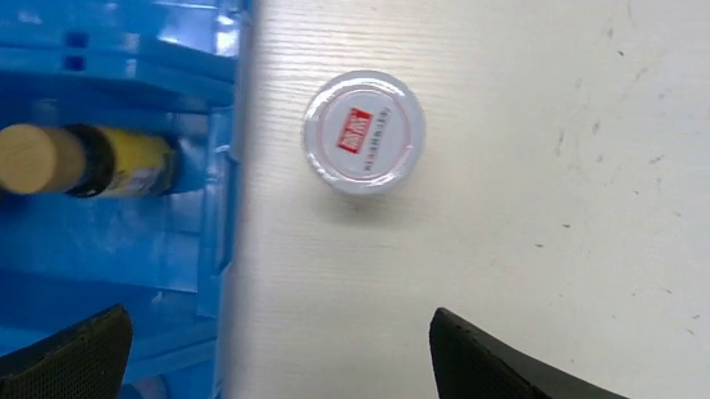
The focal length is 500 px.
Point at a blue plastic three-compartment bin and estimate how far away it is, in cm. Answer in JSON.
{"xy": [127, 37], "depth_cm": 23.3}
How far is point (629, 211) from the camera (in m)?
0.33
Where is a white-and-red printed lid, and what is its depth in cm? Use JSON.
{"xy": [364, 127], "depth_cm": 24.7}
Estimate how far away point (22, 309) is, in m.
0.29
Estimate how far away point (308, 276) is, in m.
0.36
